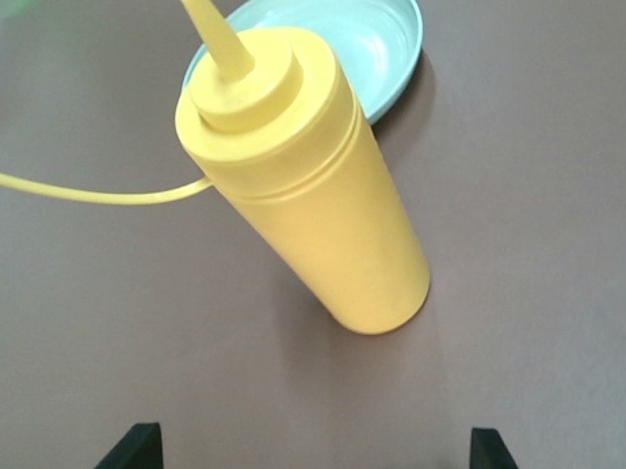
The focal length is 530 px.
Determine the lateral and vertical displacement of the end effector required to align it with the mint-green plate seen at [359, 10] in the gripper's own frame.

right: 0.7 inches / up: 8.9 inches

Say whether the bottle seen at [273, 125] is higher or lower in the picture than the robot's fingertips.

higher

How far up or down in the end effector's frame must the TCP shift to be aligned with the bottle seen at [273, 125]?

up: 3.9 inches

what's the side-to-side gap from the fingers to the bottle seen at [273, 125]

left: 0.6 inches

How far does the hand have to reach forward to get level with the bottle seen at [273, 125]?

around 0.5 inches

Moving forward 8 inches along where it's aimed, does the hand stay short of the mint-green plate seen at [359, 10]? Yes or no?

yes

